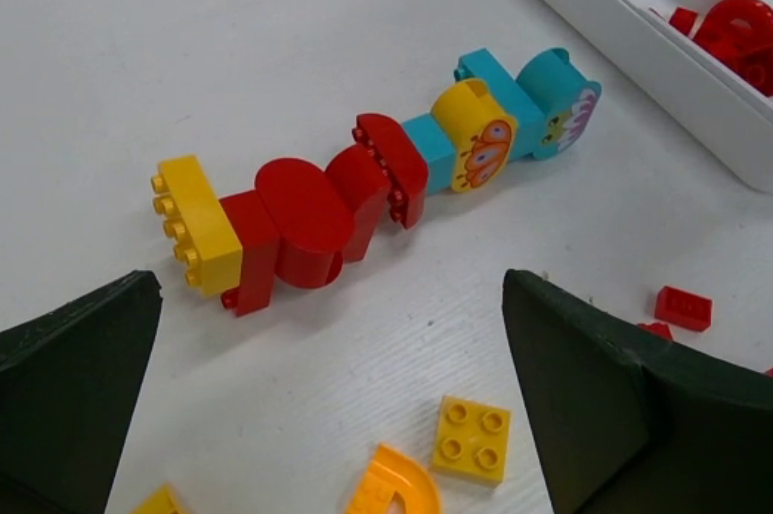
Of the two sideways gaps around the red block seen at x=247, y=214, is the gap to the left border the smaller one? Answer in JSON.
Answer: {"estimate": "yes"}
If you pan a magnifier upward starting at the photo's bottom edge, which of the red block seen at x=247, y=214 or the yellow brick seen at x=470, y=446 does it pass over first? Answer in JSON.
Answer: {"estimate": "the yellow brick"}
Would choosing the yellow brick seen at x=470, y=446 be an error if the request was for whichever of the yellow brick seen at x=470, y=446 and the red block seen at x=247, y=214 is further right in the image? Answer in JSON.
Answer: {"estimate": "no"}
